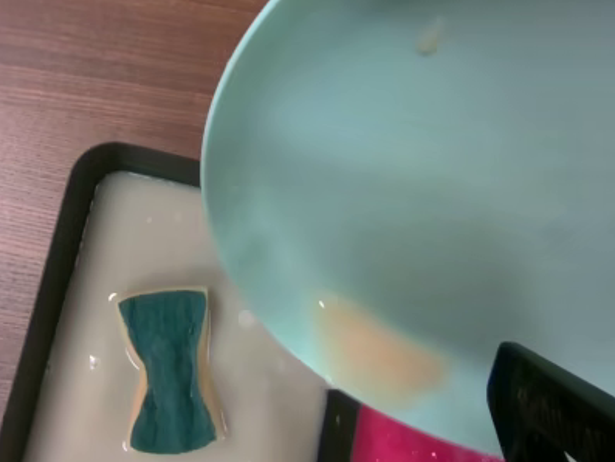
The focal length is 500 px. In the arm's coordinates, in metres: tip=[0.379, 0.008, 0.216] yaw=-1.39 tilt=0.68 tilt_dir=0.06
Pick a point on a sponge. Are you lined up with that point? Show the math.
Sponge: at (178, 424)
Spot straight below the gripper: (201, 324)
Offset right in the picture ≈ -0.012 m
Offset up in the picture ≈ -0.054 m
Picture right, in the arm's axes = (cos(yaw), sin(yaw)) = (cos(-1.39), sin(-1.39)) = (0.180, -0.984)
Picture up, in the arm's axes = (-sin(yaw), cos(yaw)) = (0.984, 0.180)
Move = offset right · picture right + offset up · picture up = -0.012 · (0.180, -0.984) + (-0.054) · (0.984, 0.180) = (-0.055, 0.002) m
Goal = tip + move = (0.379, 0.008) + (-0.055, 0.002) = (0.324, 0.010) m
Distance to move = √((-0.055)² + 0.002²) = 0.055 m
Lined up (within 0.02 m)? 0.055 ≥ 0.02, so no
